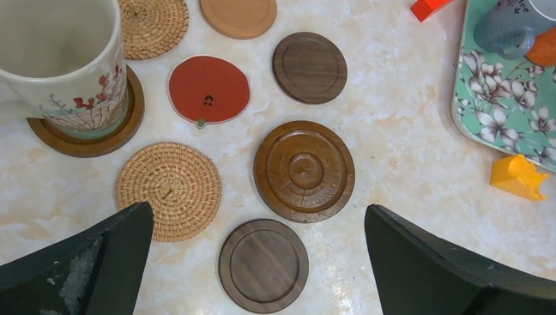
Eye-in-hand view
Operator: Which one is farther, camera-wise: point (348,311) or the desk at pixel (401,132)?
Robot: The desk at pixel (401,132) is further.
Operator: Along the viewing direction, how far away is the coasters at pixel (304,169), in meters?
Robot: I'd estimate 0.395 m.
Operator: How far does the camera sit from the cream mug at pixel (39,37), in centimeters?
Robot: Close to 28.3 cm.
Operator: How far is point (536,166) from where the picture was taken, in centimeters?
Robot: Around 48.4 cm.
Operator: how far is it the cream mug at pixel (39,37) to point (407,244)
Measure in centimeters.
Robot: Roughly 30.9 cm.
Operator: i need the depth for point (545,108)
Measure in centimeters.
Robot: Approximately 51.3 cm.
